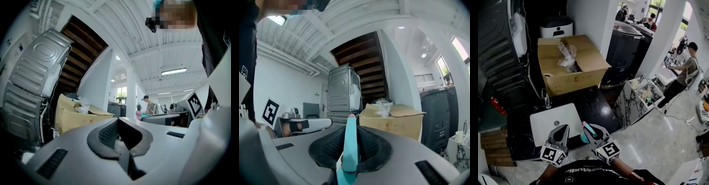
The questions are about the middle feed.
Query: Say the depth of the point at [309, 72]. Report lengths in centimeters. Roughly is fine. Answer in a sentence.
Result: The point at [309, 72] sits 197 centimeters from the camera.
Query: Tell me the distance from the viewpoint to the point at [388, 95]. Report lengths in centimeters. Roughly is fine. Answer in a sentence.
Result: The point at [388, 95] sits 219 centimeters from the camera.
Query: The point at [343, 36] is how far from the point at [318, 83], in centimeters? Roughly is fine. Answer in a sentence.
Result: The 3D distance between the point at [318, 83] and the point at [343, 36] comes to 203 centimeters.
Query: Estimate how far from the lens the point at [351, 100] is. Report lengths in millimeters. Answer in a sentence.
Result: From where the picture was taken, the point at [351, 100] is about 935 millimeters away.
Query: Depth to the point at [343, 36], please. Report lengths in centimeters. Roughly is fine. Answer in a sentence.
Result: From where the picture was taken, the point at [343, 36] is about 108 centimeters away.
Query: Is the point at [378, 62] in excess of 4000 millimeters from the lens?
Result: No.
